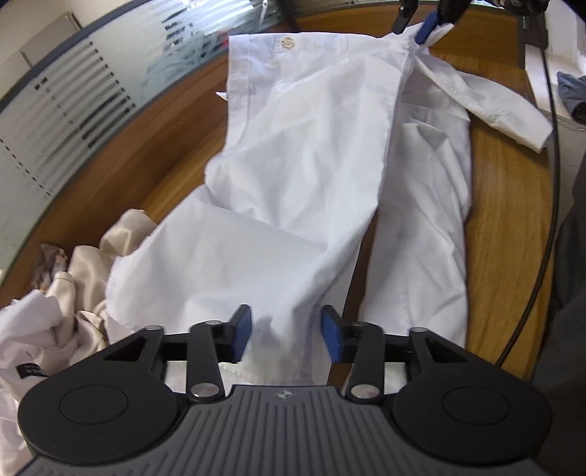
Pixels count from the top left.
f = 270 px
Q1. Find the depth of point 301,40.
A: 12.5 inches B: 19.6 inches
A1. A: 12.5 inches

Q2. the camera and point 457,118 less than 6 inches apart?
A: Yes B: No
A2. B: No

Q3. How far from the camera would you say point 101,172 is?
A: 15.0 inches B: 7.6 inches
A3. A: 15.0 inches

